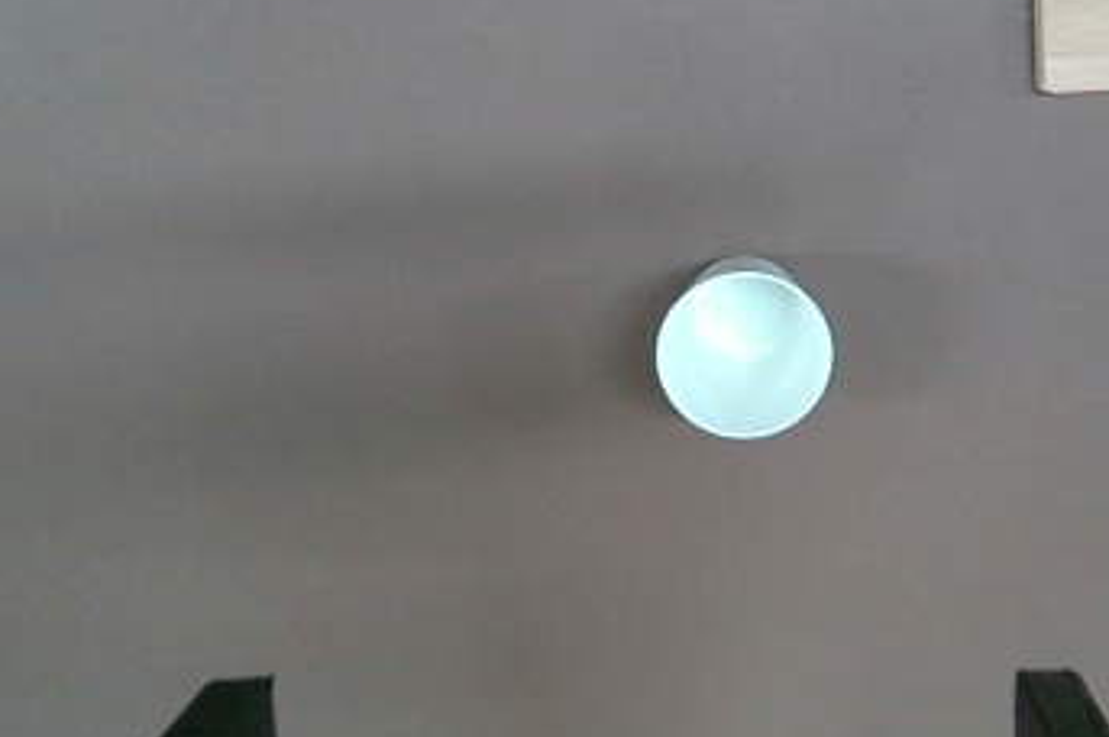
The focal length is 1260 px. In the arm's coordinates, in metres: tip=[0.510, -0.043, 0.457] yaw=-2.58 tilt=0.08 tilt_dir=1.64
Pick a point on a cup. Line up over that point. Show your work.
Cup: at (745, 347)
Spot straight below the gripper: (731, 186)
Offset right in the image ≈ 0.007 m
Offset up in the image ≈ -0.068 m
Image right, in the arm's axes = (cos(yaw), sin(yaw)) = (cos(-2.58), sin(-2.58)) = (-0.846, -0.533)
Image up, in the arm's axes = (-sin(yaw), cos(yaw)) = (0.533, -0.846)
Move = offset right * image right + offset up * image up = 0.007 * (-0.846, -0.533) + (-0.068) * (0.533, -0.846) = (-0.042, 0.054) m
Target = tip + move = (0.510, -0.043) + (-0.042, 0.054) = (0.468, 0.011) m
Distance to move = sqrt((-0.042)^2 + 0.054^2) = 0.068 m
Lined up to begin with (within 0.02 m)? 0.068 >= 0.02, so no
